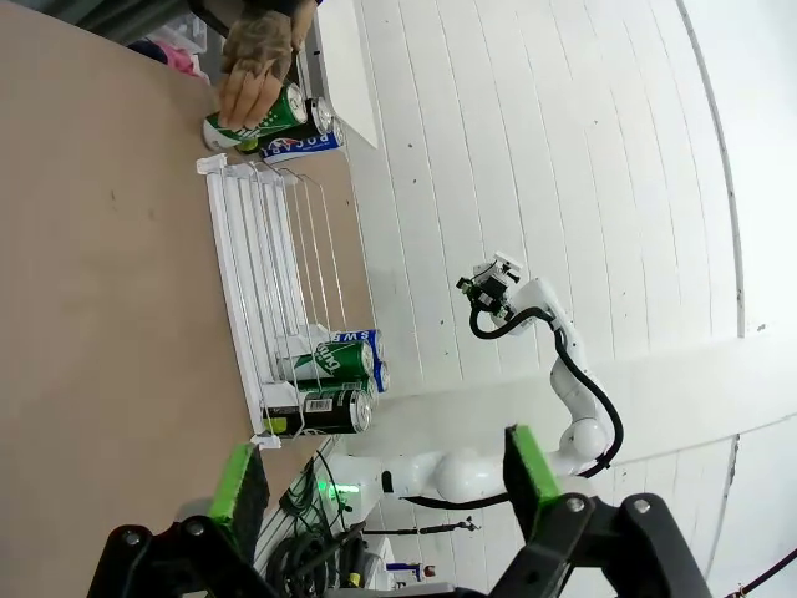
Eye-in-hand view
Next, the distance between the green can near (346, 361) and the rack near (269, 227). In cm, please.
24.2 centimeters
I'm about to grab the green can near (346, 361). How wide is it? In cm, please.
4.9 centimeters
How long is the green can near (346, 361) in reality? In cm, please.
13.8 centimeters
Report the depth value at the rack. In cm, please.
67.0 centimeters
